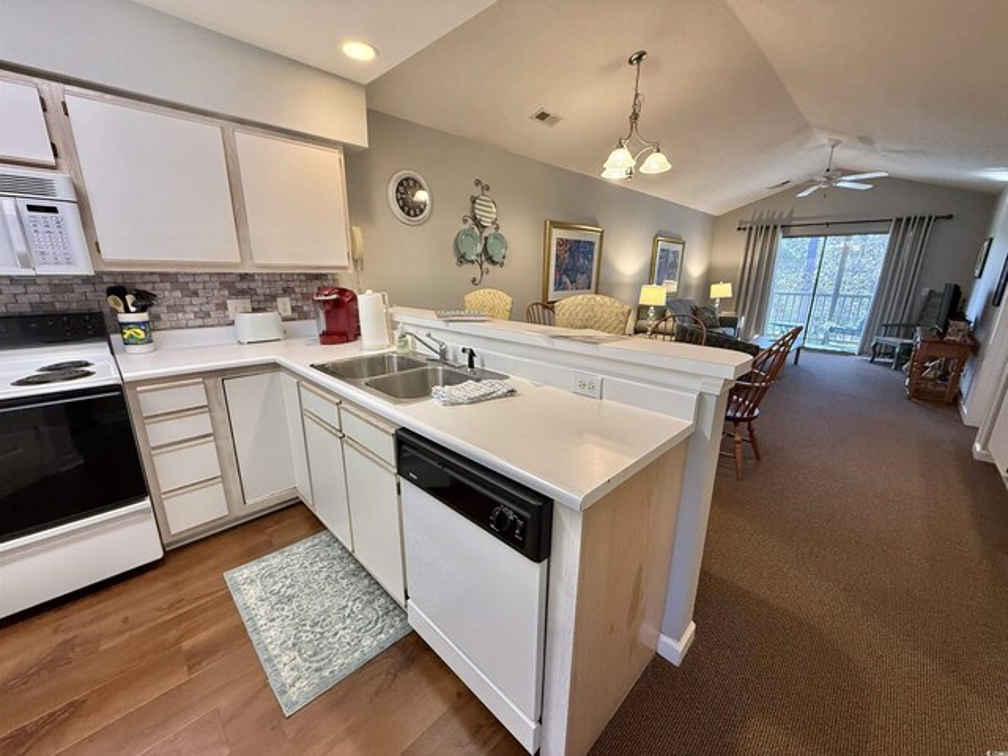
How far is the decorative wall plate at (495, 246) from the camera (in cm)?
394.4
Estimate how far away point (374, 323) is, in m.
2.203
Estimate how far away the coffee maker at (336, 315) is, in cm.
239.4
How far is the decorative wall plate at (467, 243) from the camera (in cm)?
367.2
